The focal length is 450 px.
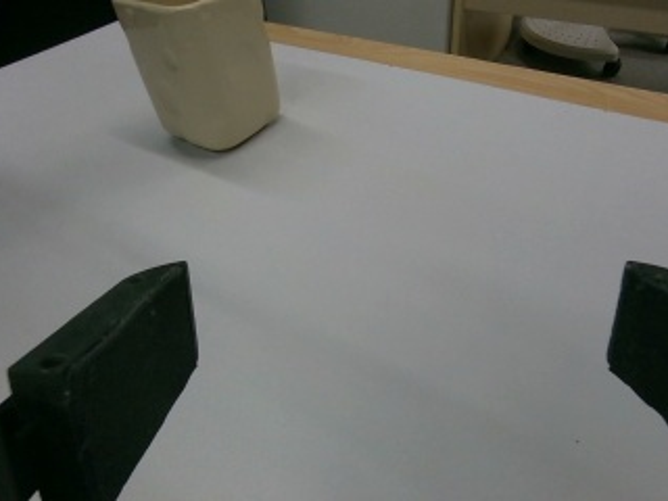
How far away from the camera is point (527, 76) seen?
444 millimetres

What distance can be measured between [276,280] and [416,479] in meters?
0.128

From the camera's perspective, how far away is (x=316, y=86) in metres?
0.427

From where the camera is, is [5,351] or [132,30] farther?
[132,30]

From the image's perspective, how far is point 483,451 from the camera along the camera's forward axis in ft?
0.594

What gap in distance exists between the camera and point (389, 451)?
0.609 ft

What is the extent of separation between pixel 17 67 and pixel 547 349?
0.620 m

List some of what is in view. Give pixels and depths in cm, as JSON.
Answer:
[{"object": "cup", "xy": [201, 67], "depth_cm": 30.6}]

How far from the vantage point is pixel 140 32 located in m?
0.309

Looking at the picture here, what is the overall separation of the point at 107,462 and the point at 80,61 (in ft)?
1.921

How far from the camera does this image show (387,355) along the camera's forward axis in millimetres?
218

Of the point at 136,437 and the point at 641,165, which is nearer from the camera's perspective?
the point at 136,437

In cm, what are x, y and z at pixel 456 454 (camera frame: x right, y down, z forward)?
(5.0, 8.3, 18.2)

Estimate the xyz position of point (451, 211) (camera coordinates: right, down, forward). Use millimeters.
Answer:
(76, -25, 287)

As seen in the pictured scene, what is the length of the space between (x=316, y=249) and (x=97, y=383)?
21.2 cm

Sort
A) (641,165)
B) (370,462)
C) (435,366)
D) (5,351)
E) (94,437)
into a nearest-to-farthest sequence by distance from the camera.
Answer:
1. (94,437)
2. (370,462)
3. (435,366)
4. (5,351)
5. (641,165)

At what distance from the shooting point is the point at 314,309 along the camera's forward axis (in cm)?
24.2

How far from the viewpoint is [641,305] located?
3.20 inches
